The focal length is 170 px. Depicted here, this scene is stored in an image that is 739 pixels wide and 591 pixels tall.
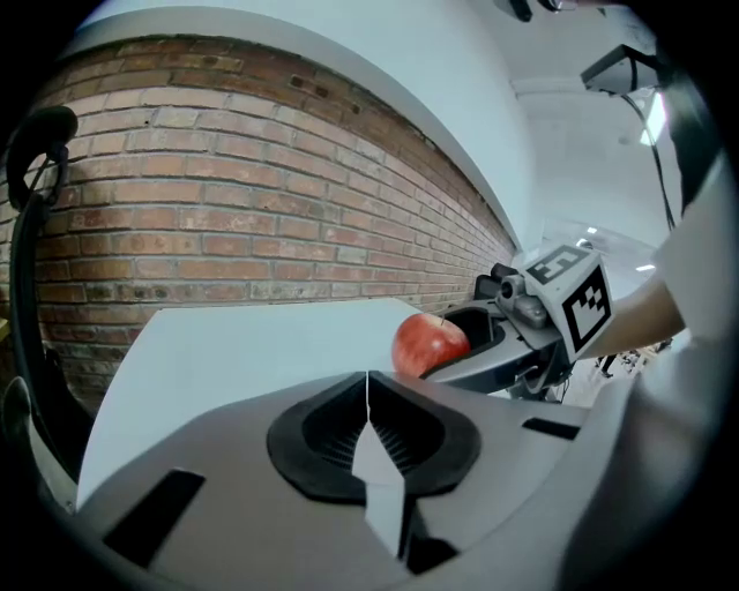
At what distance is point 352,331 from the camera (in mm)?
437

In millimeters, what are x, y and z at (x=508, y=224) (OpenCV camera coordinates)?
(1280, -623, 1272)

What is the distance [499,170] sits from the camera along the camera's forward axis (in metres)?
0.796

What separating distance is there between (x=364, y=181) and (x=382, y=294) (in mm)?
430

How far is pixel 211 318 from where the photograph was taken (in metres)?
0.323

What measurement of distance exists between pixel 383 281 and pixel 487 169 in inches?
32.62

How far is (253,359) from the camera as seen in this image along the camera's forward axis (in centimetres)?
26.1

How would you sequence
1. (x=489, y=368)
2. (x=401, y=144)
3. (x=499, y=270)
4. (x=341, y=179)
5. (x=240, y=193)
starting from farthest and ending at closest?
1. (x=499, y=270)
2. (x=401, y=144)
3. (x=341, y=179)
4. (x=240, y=193)
5. (x=489, y=368)

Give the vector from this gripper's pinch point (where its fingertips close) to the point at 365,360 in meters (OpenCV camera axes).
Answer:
(-0.013, 0.087, 0.233)

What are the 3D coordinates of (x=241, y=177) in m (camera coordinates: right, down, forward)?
(-0.294, -0.270, 0.309)

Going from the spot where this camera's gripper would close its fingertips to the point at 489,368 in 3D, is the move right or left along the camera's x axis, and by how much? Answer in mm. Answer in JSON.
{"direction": "right", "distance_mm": 76}

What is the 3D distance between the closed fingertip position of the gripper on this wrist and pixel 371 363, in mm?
246

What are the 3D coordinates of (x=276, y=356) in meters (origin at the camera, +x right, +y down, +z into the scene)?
(-0.168, 0.117, 0.288)

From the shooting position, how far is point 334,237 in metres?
0.509

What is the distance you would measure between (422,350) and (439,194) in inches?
33.25

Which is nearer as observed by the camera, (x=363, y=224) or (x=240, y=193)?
(x=240, y=193)

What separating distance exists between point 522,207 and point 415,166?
68.55 inches

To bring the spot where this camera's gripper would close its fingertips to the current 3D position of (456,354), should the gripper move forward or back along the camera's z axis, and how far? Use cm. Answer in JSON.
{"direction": "forward", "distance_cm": 2.2}

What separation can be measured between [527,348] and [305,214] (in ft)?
1.672

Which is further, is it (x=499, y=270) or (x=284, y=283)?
(x=499, y=270)

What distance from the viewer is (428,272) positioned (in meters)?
0.881

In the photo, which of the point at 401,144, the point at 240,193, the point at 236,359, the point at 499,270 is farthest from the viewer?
the point at 499,270

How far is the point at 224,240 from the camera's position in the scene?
336 millimetres

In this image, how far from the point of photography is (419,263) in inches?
31.64

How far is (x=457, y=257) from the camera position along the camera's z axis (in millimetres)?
1034

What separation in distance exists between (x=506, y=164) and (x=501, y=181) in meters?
0.190
